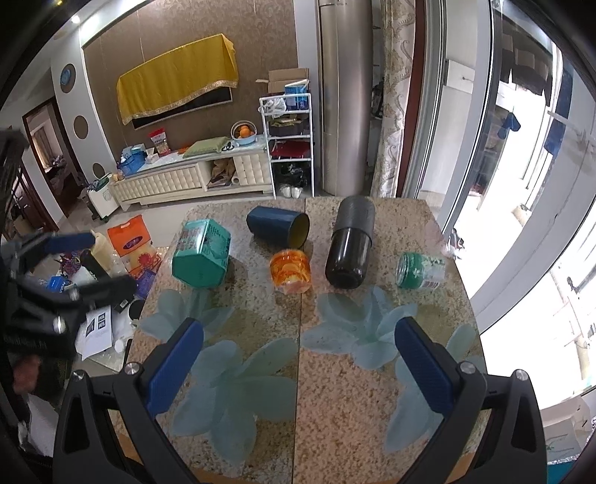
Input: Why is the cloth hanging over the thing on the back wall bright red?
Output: The cloth on the back wall is actually yellow, not red.
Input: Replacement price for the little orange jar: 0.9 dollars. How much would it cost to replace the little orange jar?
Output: 0.9 dollars
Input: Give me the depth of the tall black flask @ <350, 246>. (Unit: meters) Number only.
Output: 0.37
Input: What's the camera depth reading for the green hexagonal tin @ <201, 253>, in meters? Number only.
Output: 0.34
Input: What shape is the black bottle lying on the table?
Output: A long, rounded cylinder
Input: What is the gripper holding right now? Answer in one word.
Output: Nothing
